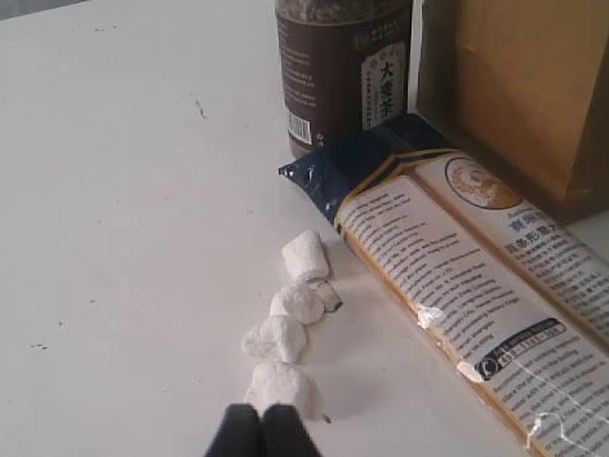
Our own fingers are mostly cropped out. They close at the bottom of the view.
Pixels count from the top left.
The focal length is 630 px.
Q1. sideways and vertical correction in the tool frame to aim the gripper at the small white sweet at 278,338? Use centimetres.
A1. The gripper should go 0.9 centimeters to the right and 5.3 centimeters down.

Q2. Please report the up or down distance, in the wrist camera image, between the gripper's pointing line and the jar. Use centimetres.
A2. Just 6.9 centimeters up.

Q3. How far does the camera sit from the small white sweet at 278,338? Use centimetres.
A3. 28.7 centimeters.

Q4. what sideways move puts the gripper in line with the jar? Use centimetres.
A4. Best guess: 4.5 centimeters to the right.

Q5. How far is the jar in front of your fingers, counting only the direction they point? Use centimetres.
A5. It's 24.9 centimeters.

